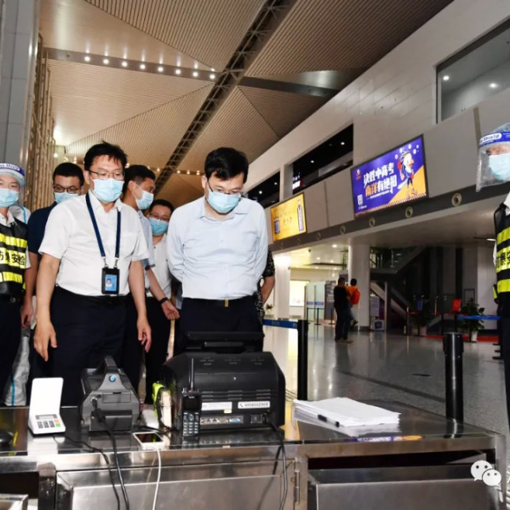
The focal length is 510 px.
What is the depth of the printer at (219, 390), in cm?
125.2
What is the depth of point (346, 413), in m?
1.438
